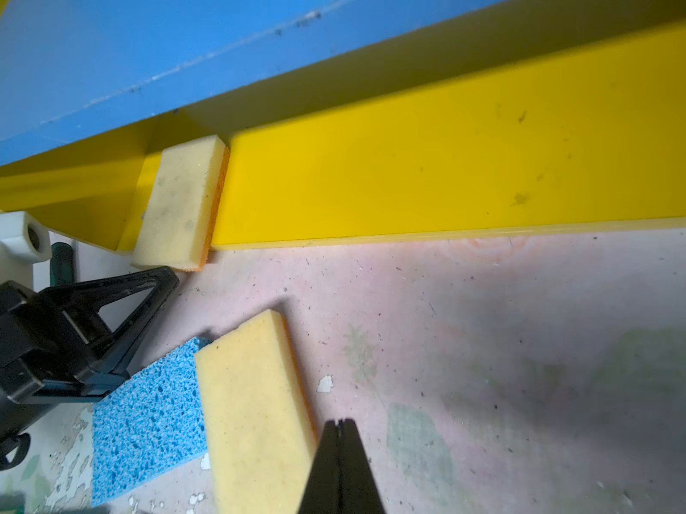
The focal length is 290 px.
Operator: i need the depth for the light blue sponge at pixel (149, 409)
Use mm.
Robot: 217mm
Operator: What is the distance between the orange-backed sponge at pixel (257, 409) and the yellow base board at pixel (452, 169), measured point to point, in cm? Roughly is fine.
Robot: 19cm
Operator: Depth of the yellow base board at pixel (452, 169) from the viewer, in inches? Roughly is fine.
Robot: 8in
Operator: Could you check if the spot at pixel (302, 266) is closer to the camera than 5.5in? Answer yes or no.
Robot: no
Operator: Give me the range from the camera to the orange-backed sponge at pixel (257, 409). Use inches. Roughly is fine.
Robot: 7in
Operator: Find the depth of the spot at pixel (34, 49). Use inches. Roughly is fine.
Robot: 6in
